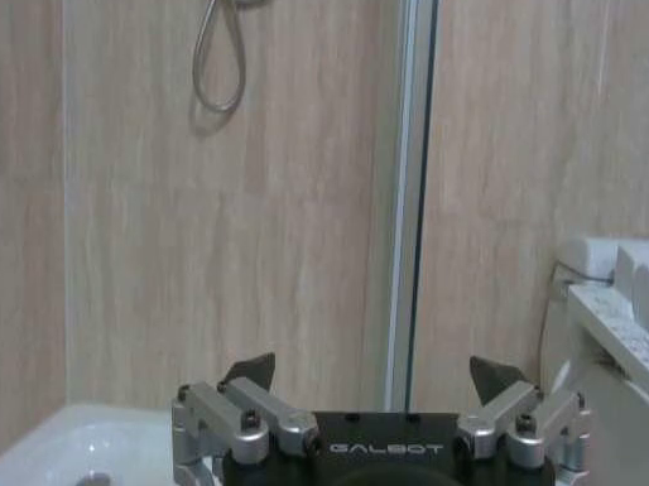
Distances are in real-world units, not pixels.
Work out how far the spot at x=557, y=269 is from the spot at x=563, y=96. 32.0cm or so.
How far apart, point to point, are the spot at x=182, y=337 and the spot at x=308, y=102? I get 55.5cm.
what's the real distance the spot at x=22, y=424 to the spot at x=118, y=62 About 66.7cm.
The spot at x=22, y=424 is how far from the camera? Around 98.8cm.
How far away does the spot at x=308, y=102 sit from the point where this was shot? Roughly 100.2cm.
Depth of the spot at x=182, y=337 from the viewer? Its depth is about 108.7cm.
